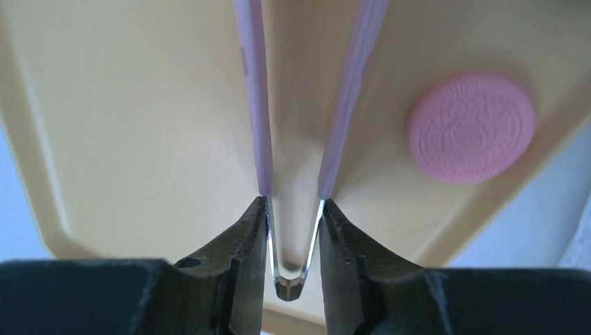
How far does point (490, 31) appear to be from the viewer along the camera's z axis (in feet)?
0.32

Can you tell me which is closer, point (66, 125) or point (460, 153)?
point (460, 153)

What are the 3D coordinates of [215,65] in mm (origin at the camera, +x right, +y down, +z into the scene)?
(-33, -40, 117)

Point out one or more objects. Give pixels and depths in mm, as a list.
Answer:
- pink round [472, 128]: 110 mm

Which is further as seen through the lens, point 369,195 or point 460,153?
point 369,195

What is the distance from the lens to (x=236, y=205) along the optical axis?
16.0 centimetres

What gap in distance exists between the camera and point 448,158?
0.388 feet

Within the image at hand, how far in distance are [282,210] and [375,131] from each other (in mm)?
64

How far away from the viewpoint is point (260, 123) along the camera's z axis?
12.2cm

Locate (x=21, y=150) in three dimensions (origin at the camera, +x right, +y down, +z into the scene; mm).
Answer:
(-145, -9, 156)

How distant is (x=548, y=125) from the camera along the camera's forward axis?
4.26 inches

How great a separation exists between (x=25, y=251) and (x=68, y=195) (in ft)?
0.30

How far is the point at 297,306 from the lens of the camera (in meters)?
0.21

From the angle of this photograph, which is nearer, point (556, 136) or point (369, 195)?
point (556, 136)

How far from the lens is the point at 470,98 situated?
4.13 inches

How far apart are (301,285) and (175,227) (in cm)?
8.3

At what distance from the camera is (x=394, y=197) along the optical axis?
0.14 m

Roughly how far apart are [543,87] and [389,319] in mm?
102
